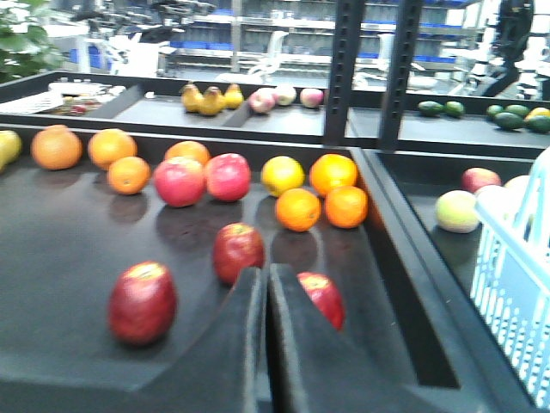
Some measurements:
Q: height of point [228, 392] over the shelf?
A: Its height is 11.5 in.
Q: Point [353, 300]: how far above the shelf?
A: Its height is 0.0 in.
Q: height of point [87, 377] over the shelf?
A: It's 2.8 in up.
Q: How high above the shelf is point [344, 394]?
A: Its height is 11.5 in.
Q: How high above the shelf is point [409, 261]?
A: It's 2.6 in up.
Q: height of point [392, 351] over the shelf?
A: It's 0.0 in up.
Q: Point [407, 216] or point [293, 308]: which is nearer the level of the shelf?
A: Point [407, 216] is lower.
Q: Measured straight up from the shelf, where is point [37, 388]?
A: It's 2.4 in up.
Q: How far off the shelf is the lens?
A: The camera is at 13.5 in.
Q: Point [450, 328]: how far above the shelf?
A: It's 2.6 in up.
